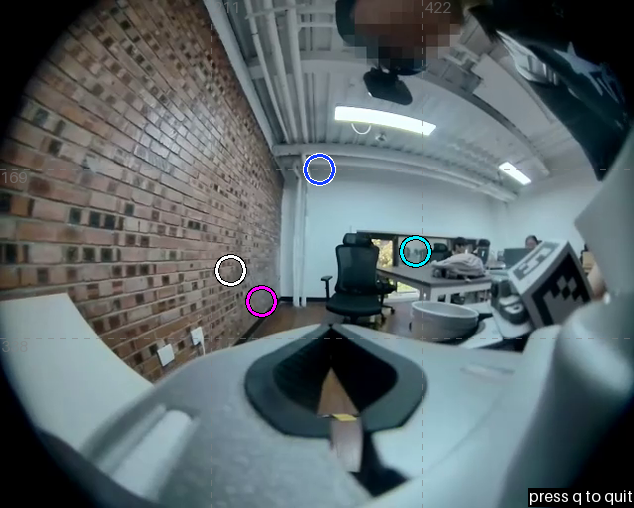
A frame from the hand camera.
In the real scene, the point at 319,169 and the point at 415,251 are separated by 2.52 meters, point to point.
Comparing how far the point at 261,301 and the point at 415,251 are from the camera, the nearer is the point at 261,301.
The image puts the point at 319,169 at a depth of 2.47 meters.
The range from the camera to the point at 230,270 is 1.06 meters.
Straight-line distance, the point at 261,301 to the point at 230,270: 0.74 meters.
